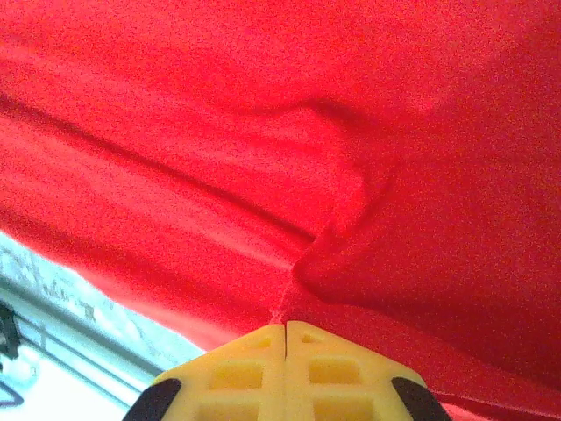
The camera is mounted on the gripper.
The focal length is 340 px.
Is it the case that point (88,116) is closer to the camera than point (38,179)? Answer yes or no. Yes.
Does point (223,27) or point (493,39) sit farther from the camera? Point (223,27).
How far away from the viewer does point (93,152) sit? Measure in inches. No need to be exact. 8 inches.
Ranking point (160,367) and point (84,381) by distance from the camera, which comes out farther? Point (84,381).
